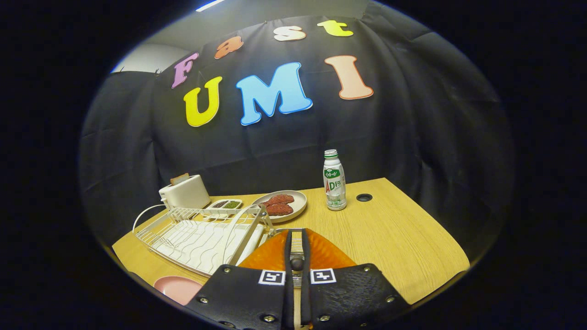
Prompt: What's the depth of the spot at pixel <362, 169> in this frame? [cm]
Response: The depth is 61.8cm.

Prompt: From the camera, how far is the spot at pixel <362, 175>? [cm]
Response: Roughly 62.4cm from the viewpoint.

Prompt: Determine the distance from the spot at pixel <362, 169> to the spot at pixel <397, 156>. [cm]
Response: Around 19.6cm, point to point.

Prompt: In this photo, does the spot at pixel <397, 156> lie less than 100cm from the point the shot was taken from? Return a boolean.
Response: true

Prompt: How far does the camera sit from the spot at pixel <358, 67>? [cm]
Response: The depth is 49.4cm.

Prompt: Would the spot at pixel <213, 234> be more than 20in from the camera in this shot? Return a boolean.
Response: false

